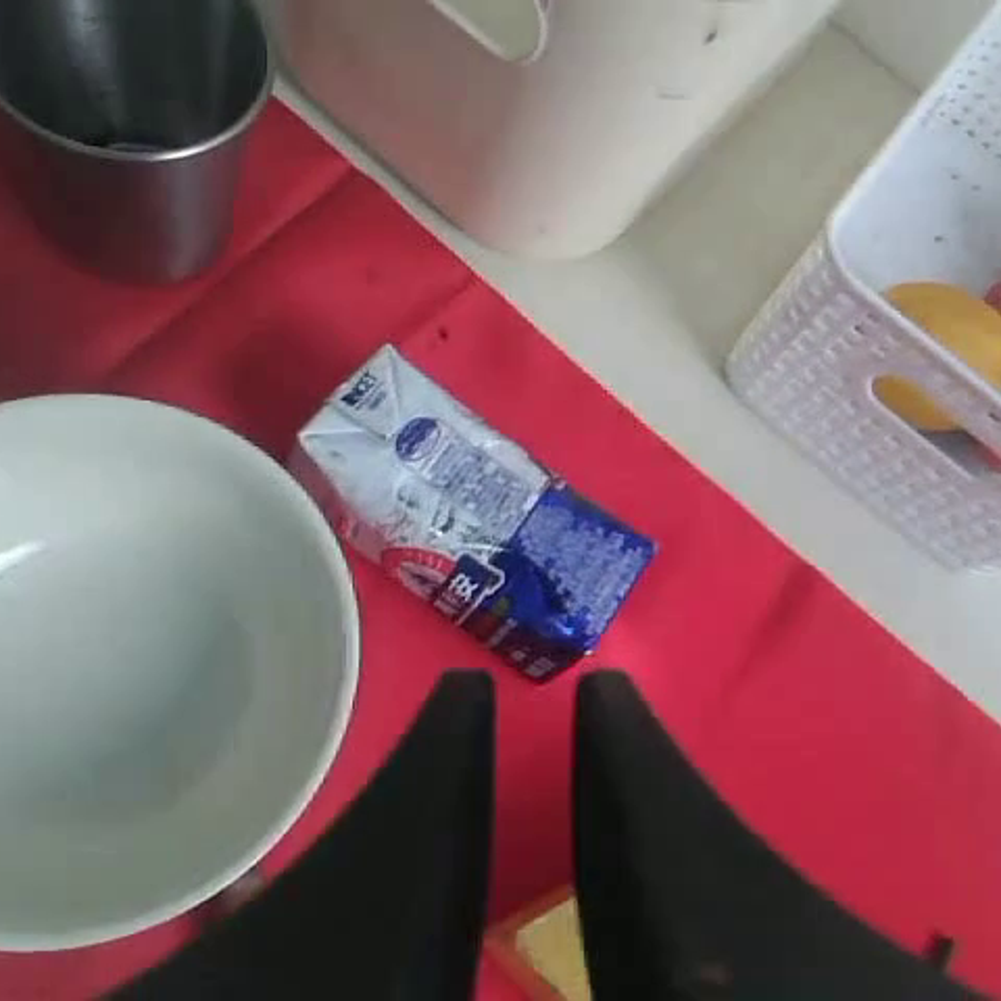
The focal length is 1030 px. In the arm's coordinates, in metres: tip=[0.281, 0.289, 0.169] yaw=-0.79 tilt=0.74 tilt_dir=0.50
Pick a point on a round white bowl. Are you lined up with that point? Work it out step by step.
Round white bowl: pixel (76, 668)
Where the gripper would land if it went straight down: (357, 799)
Error right in the picture: about -0.078 m
Error up in the picture: about 0.032 m
Picture right, in the arm's axes = (cos(yaw), sin(yaw)) = (cos(-0.79), sin(-0.79)) = (0.704, -0.710)
Picture up, in the arm's axes = (-sin(yaw), cos(yaw)) = (0.710, 0.704)
Move = error right * picture right + error up * picture up = -0.078 * (0.704, -0.710) + 0.032 * (0.710, 0.704) = (-0.032, 0.078) m
Goal = tip + move = (0.281, 0.289) + (-0.032, 0.078) = (0.249, 0.367) m
Distance to move = sqrt((-0.032)^2 + 0.078^2) = 0.084 m
Lined up (within 0.02 m)? 0.084 >= 0.02, so no
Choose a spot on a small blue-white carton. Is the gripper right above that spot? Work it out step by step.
Small blue-white carton: pixel (472, 522)
Where the gripper would land if it went straight down: (357, 799)
Error right in the picture: about 0.022 m
Error up in the picture: about 0.072 m
Picture right, in the arm's axes = (cos(yaw), sin(yaw)) = (cos(-0.79), sin(-0.79)) = (0.704, -0.710)
Picture up, in the arm's axes = (-sin(yaw), cos(yaw)) = (0.710, 0.704)
Move = error right * picture right + error up * picture up = 0.022 * (0.704, -0.710) + 0.072 * (0.710, 0.704) = (0.067, 0.035) m
Goal = tip + move = (0.281, 0.289) + (0.067, 0.035) = (0.348, 0.324) m
Distance to move = sqrt(0.067^2 + 0.035^2) = 0.076 m
Lined up (within 0.02 m)? 0.076 >= 0.02, so no
